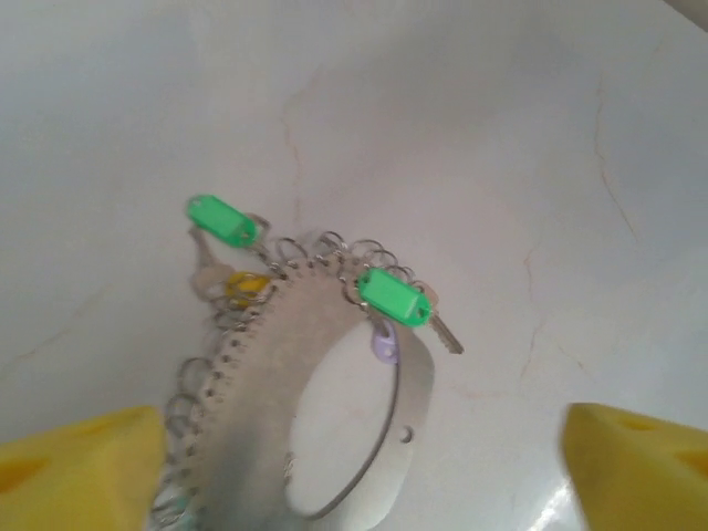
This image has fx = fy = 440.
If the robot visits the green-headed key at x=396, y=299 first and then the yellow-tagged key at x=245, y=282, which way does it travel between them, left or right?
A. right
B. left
B
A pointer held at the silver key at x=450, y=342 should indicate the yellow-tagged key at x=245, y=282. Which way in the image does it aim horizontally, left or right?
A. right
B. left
B
